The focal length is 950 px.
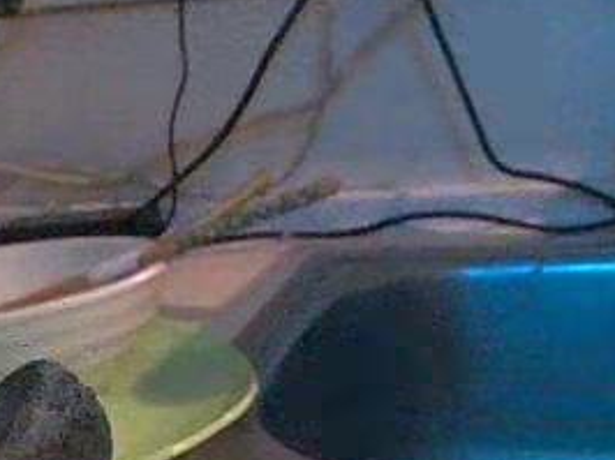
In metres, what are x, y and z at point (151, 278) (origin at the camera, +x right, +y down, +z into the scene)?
(-0.066, 0.021, 0.397)

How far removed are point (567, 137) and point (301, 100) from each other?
206mm

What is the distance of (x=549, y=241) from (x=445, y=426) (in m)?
0.16

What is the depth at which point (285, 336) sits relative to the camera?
21.33 inches

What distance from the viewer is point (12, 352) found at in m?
0.35

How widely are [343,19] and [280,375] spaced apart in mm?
328

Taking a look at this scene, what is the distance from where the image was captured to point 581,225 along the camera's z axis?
712 millimetres

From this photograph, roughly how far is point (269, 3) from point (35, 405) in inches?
26.44

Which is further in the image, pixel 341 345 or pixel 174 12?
pixel 174 12

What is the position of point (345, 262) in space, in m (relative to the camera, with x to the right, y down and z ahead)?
(0.027, 0.024, 0.684)

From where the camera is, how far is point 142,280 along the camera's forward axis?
0.39 meters

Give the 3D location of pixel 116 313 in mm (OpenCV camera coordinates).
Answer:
(-78, 34, 382)

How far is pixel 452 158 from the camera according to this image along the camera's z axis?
74.3 cm

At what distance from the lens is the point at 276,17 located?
736mm

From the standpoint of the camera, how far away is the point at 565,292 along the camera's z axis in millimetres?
643

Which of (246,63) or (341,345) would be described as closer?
(341,345)

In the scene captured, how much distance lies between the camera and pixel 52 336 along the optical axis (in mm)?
360

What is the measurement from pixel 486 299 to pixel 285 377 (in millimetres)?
205

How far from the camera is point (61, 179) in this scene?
817 millimetres
